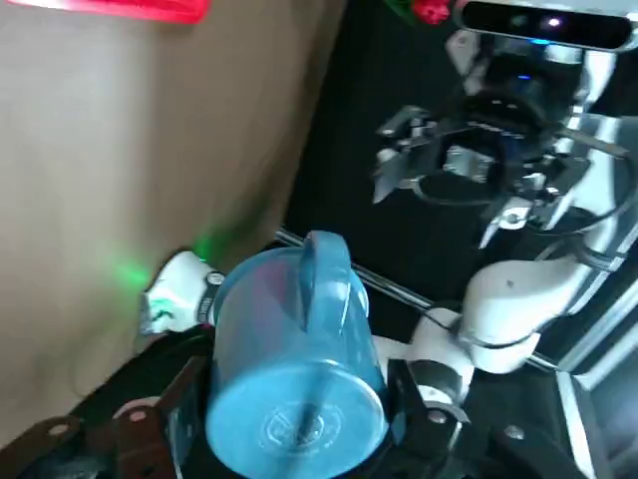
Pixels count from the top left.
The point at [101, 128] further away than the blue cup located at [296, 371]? Yes
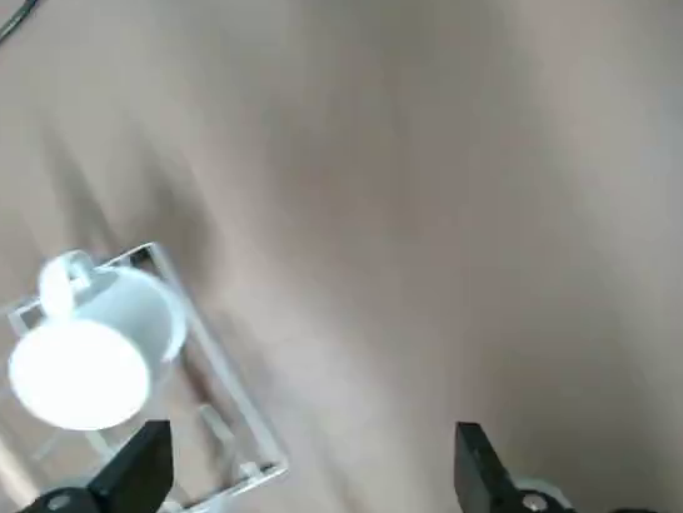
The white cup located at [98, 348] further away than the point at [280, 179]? No
